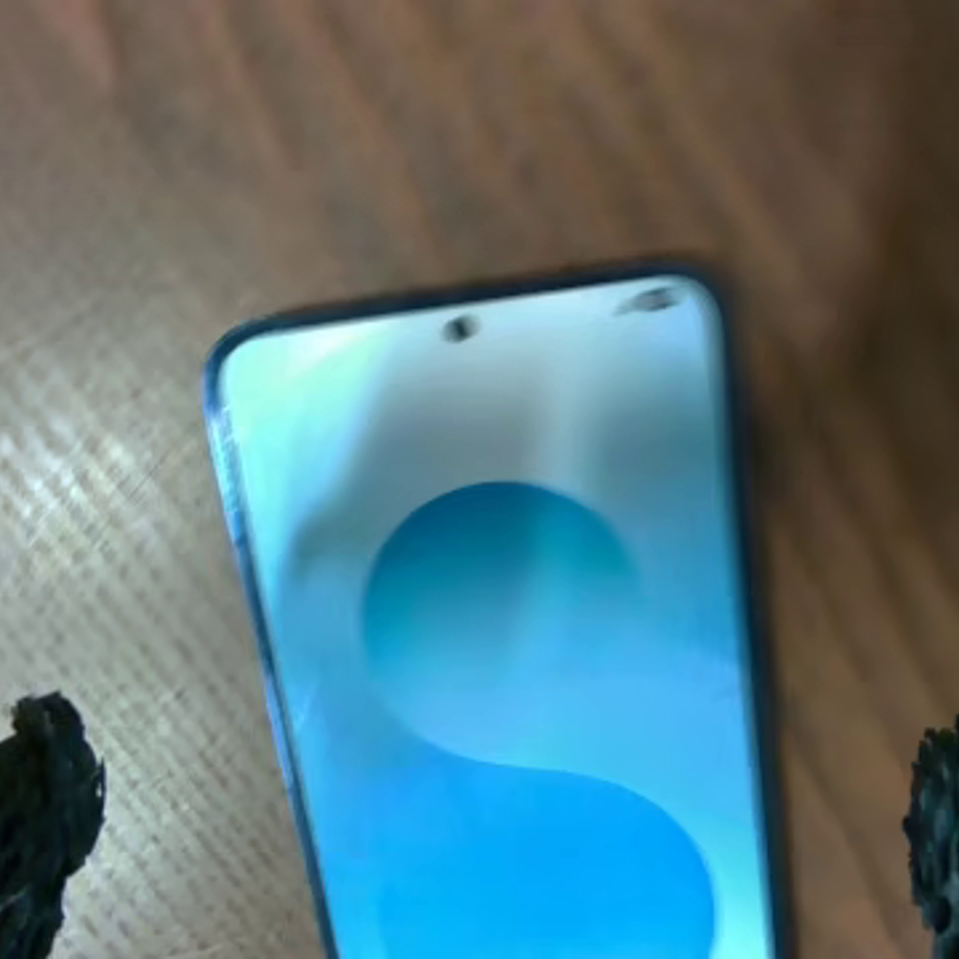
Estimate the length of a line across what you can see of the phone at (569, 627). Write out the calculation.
Real size ≈ 7.7 cm
Endpoints: (265, 665), (757, 604)
Apparent size = √((757 - 265)² + (665 - 604)²) = 496 px
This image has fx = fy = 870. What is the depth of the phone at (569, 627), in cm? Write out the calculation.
Depth = focal length × real size / apparent size = 870 × 7.7 / 496 = 13.5 cm
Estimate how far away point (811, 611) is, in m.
0.142
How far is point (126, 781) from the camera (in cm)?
14.2
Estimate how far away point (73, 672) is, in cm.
13.9
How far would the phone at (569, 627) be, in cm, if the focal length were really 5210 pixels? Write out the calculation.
Depth = focal length × real size / apparent size = 5210 × 7.7 / 496 = 80.9 cm
